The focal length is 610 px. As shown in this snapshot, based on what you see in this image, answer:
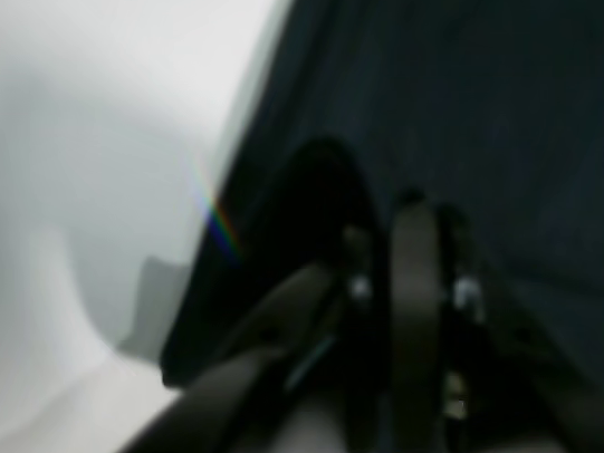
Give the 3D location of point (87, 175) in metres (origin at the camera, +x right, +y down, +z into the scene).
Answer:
(-0.060, -0.014, 0.186)

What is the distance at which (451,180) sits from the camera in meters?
0.188

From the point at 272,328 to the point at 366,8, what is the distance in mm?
151

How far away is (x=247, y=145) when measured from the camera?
191mm

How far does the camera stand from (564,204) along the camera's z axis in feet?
0.619

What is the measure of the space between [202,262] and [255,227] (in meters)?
0.018

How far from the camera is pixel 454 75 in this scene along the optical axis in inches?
7.99

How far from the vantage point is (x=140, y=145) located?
7.43 inches

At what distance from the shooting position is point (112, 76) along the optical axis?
0.631 feet

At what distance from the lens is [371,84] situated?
0.651 feet

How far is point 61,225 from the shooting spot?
0.600ft

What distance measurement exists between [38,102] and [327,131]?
83 mm

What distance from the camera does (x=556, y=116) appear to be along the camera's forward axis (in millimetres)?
203

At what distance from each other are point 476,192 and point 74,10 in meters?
0.133

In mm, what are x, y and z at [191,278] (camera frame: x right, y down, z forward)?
(-31, 15, 182)

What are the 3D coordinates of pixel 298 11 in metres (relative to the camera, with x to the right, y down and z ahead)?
(0.000, -0.069, 0.201)

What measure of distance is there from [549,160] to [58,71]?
6.01 inches

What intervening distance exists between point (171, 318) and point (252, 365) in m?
0.106
